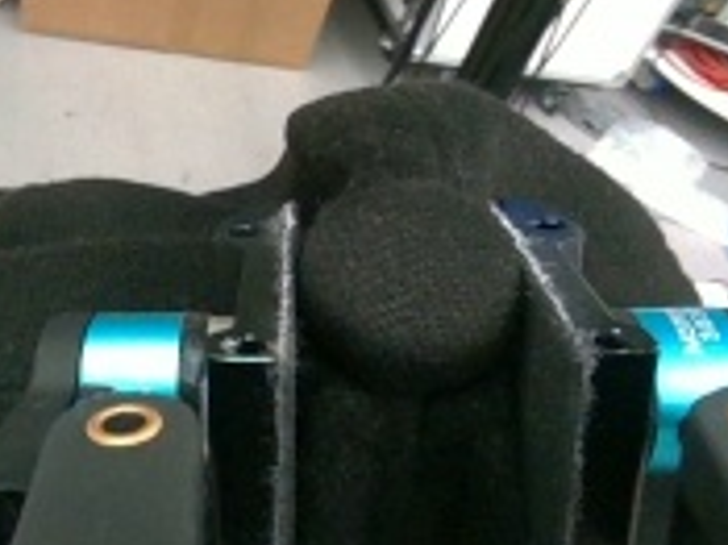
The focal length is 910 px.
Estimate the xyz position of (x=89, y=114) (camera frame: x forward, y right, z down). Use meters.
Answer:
(1.946, -0.606, -0.349)

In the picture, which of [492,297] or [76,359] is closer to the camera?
[76,359]

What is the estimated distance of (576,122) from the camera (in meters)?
2.667

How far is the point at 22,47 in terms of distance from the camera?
201.6 centimetres

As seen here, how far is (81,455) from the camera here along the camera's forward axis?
0.065 m

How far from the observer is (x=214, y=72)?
2.212 metres

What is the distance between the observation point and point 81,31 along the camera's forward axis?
6.922 ft

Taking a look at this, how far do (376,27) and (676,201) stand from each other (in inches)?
38.44

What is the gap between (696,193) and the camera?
2.626 meters

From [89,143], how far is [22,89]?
0.209m

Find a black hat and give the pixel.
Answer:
[393, 264]

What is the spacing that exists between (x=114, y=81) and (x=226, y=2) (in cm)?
34.0

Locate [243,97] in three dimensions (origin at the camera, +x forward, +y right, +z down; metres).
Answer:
(2.191, -0.298, -0.429)

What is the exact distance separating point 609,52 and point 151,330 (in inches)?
108.55

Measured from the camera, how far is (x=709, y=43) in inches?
112.56

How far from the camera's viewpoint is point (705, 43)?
286.7cm
